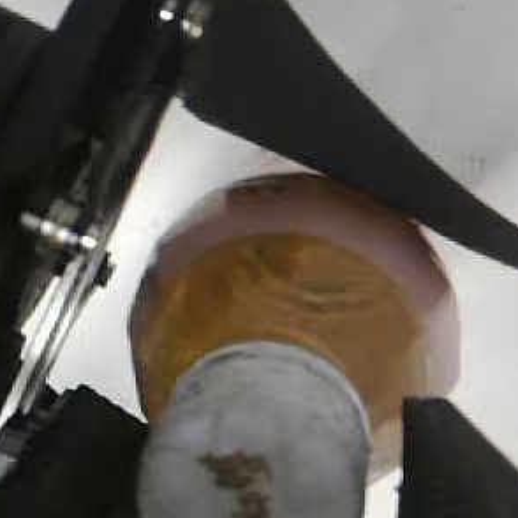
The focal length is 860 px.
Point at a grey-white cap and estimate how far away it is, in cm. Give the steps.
Pixel: (258, 444)
Edges: (143, 459), (365, 484)
Apparent size = sqrt((365 - 143)**2 + (484 - 459)**2) = 223 px
Real size ~ 2.8 cm
Distance = focal length * real size / apparent size = 860 * 2.8 / 223 = 10.8 cm
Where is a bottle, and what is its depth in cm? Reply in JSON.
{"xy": [293, 310], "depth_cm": 14.1}
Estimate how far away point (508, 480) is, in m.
0.095
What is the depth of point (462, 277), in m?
0.320
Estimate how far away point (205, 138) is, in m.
0.320
